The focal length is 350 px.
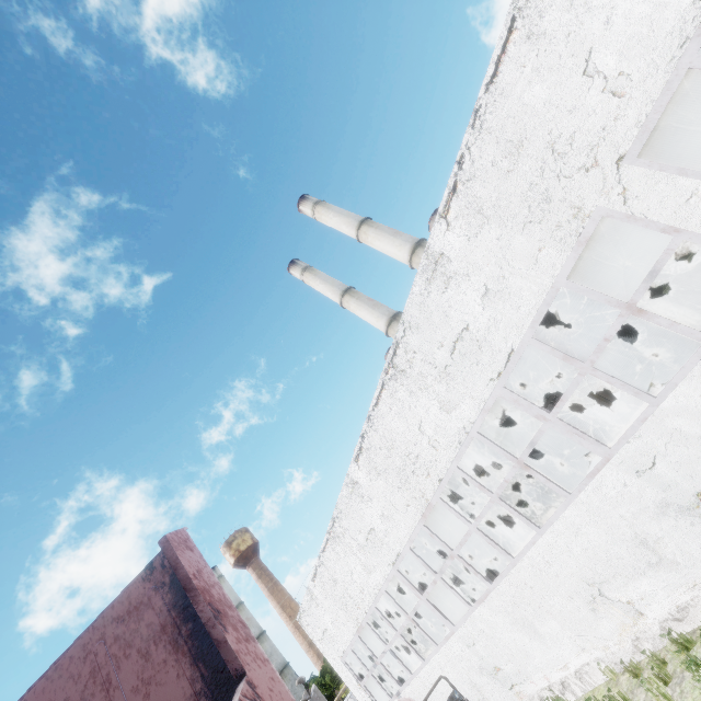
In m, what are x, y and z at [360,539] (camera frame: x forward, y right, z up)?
(12.69, 0.38, -6.84)

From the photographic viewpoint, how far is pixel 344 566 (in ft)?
45.4

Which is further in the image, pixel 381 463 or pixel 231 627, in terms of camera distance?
pixel 381 463

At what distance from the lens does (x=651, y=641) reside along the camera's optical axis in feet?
23.7

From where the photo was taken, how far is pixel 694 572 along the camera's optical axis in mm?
6438

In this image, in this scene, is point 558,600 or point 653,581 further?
point 558,600

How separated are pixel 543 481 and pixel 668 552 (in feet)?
7.42

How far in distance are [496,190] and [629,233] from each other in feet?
60.0

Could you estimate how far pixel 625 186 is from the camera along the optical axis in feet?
18.6

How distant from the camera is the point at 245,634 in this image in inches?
88.5

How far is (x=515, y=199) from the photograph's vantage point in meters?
6.75

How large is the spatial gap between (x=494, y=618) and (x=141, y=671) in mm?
10540

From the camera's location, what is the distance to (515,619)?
926cm

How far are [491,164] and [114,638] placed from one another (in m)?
8.41

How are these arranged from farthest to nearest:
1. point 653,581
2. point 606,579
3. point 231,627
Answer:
point 606,579 → point 653,581 → point 231,627

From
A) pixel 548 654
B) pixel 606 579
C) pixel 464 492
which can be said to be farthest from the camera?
pixel 464 492

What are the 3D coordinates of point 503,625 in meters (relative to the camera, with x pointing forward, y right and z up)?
(9.57, 4.17, -7.52)

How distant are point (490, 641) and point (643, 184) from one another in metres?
11.8

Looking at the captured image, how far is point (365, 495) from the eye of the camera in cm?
1189

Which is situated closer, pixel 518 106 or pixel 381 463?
pixel 518 106

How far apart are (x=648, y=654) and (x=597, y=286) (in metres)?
19.3

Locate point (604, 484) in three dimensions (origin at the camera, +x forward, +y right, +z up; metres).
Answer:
(7.04, 5.09, -2.69)

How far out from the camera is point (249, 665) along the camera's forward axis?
6.59ft
